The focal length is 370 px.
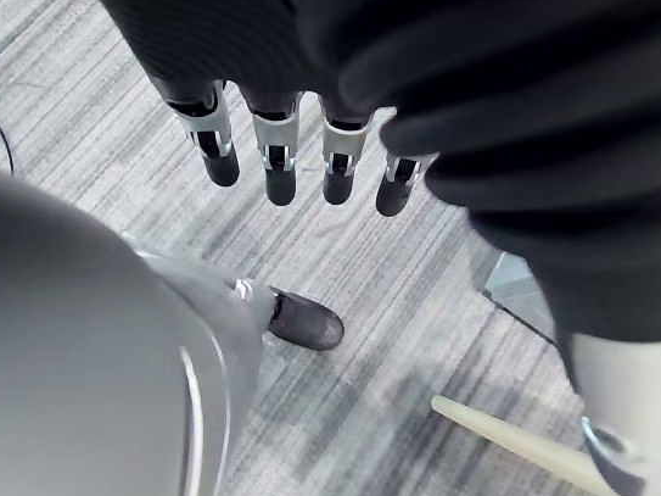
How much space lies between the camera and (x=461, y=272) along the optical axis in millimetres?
588

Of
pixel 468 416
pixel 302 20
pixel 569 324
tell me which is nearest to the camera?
pixel 302 20

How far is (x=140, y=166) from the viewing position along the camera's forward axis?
605mm

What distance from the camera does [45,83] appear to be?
2.077ft

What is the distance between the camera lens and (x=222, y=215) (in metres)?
0.587

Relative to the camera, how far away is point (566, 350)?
0.105m

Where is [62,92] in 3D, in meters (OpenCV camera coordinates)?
(-0.432, -0.251, 0.631)

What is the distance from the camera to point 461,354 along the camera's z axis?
562mm

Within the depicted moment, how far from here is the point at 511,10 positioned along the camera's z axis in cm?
5.8

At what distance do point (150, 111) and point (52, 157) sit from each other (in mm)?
162

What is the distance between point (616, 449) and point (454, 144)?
0.413 ft

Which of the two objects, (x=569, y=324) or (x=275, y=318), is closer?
(x=569, y=324)

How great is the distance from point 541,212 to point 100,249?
141 millimetres

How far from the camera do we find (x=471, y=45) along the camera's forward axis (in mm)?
64

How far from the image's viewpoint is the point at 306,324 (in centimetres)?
52.0

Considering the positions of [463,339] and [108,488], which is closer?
[108,488]

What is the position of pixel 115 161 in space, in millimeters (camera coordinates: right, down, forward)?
(-337, -135, 605)

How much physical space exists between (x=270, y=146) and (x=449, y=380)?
0.512m

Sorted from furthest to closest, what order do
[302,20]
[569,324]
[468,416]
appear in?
[468,416]
[569,324]
[302,20]

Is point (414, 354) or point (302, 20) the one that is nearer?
point (302, 20)

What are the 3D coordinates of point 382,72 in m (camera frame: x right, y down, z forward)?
(0.009, -0.031, 0.066)

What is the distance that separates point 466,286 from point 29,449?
1.868 ft

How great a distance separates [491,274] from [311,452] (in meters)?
0.389
